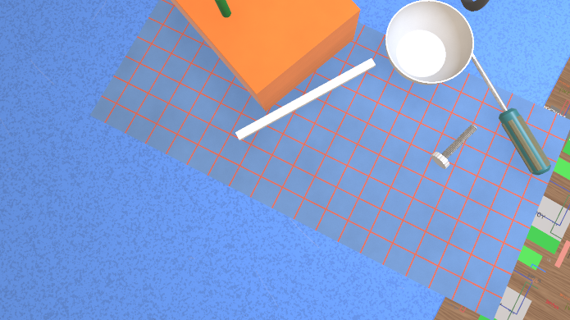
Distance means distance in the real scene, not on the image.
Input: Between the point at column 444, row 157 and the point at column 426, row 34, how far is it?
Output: approximately 13.4 cm
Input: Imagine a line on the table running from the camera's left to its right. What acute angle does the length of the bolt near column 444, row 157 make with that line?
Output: approximately 43 degrees
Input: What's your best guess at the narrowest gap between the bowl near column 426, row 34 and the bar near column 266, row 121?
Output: approximately 1.9 cm
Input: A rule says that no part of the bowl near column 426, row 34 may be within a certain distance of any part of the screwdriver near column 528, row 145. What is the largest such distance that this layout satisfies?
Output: approximately 1.6 cm
